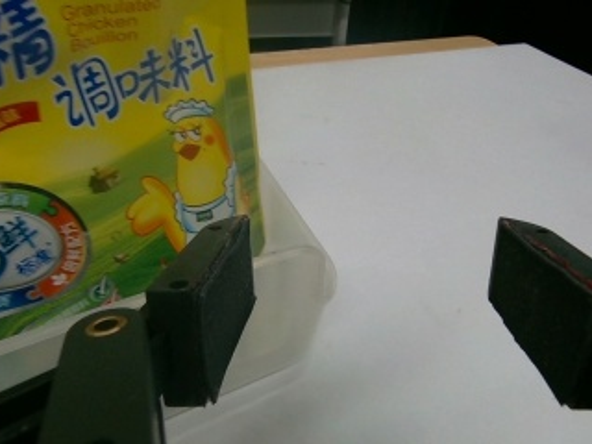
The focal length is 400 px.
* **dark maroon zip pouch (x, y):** not in this picture
